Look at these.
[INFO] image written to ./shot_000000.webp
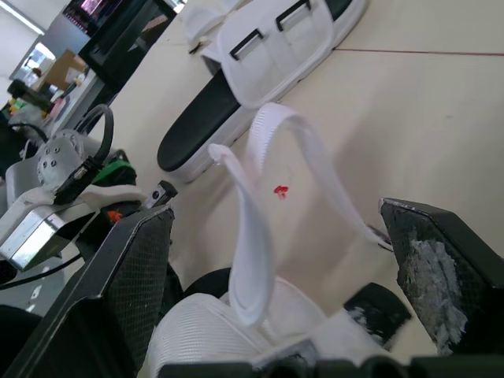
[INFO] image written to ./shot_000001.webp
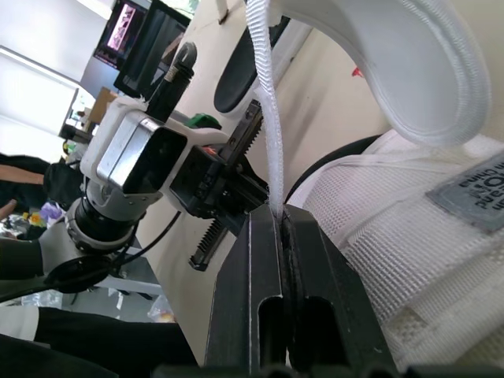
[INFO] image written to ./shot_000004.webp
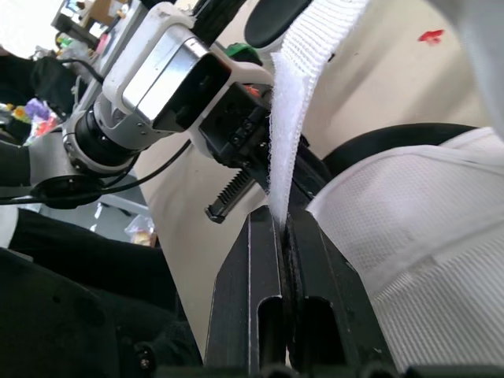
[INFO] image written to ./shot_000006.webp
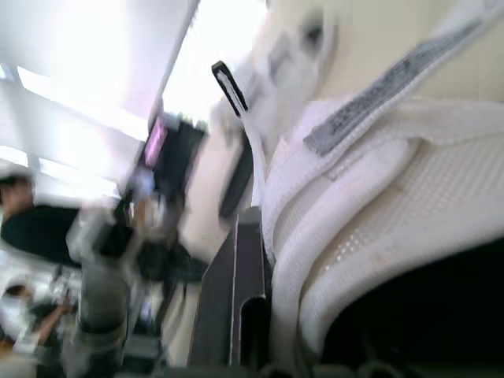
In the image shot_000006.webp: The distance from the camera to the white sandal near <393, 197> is 6.1 centimeters.
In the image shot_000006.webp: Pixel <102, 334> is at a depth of 36.5 centimeters.
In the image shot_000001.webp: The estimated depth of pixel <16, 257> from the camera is 30.0 centimeters.
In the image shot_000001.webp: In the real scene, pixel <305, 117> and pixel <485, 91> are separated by 18.6 centimeters, point to point.
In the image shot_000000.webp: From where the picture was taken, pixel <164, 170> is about 32.2 centimeters away.
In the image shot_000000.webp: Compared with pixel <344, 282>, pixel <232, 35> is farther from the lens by 9.1 centimeters.
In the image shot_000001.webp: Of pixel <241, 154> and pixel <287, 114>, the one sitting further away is pixel <287, 114>.
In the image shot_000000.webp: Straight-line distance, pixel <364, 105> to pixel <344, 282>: 12.6 centimeters.
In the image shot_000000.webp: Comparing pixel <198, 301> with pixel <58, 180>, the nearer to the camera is pixel <198, 301>.
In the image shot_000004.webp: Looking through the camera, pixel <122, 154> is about 26.4 centimeters away.
